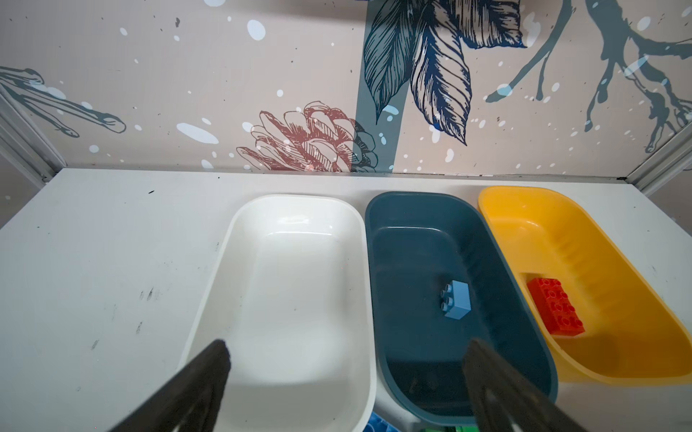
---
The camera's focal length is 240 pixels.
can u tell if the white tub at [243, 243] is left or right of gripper left
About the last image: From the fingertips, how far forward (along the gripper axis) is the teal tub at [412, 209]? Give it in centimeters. 26.4
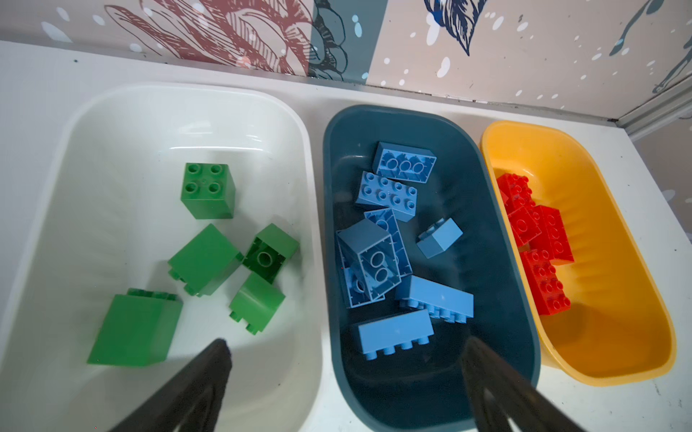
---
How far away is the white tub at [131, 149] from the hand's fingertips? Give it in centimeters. 22.5
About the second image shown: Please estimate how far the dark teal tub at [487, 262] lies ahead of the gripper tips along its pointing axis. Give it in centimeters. 12.1
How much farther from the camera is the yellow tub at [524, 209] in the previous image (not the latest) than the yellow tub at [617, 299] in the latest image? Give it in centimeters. 14.1
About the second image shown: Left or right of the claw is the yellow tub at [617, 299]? right
